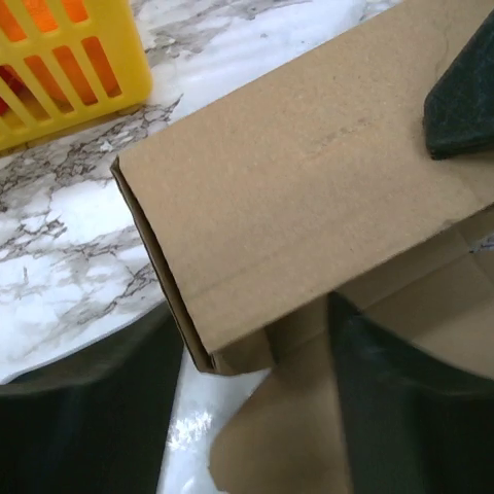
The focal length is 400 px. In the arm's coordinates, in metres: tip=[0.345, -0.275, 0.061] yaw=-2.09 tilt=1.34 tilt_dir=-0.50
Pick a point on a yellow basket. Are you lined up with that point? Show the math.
Yellow basket: pixel (76, 64)
Spot straight below the gripper: (257, 302)
Gap right in the picture: about -0.095 m
Gap up in the picture: about 0.128 m
Picture right, in the arm's axes = (cos(yaw), sin(yaw)) = (cos(-2.09), sin(-2.09)) = (-0.496, -0.868)
Picture up, in the arm's axes = (-sin(yaw), cos(yaw)) = (0.868, -0.496)
Move = gap right * picture right + gap up * picture up = -0.095 * (-0.496, -0.868) + 0.128 * (0.868, -0.496) = (0.158, 0.019) m
Target = tip + move = (0.345, -0.275) + (0.158, 0.019) = (0.503, -0.256) m
Distance to move = sqrt(0.158^2 + 0.019^2) = 0.159 m
Lined up (within 0.02 m)? 0.159 >= 0.02, so no
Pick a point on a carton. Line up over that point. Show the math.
Carton: pixel (300, 189)
Spot straight below the gripper: (257, 302)
Gap right in the picture: about 0.017 m
Gap up in the picture: about 0.008 m
Picture right, in the arm's axes = (cos(yaw), sin(yaw)) = (cos(-2.09), sin(-2.09)) = (-0.496, -0.868)
Picture up, in the arm's axes = (-sin(yaw), cos(yaw)) = (0.868, -0.496)
Move = gap right * picture right + gap up * picture up = 0.017 * (-0.496, -0.868) + 0.008 * (0.868, -0.496) = (-0.001, -0.019) m
Target = tip + move = (0.345, -0.275) + (-0.001, -0.019) = (0.344, -0.294) m
Distance to move = sqrt((-0.001)^2 + (-0.019)^2) = 0.019 m
Already lined up (within 0.02 m)? 0.019 < 0.02, so yes
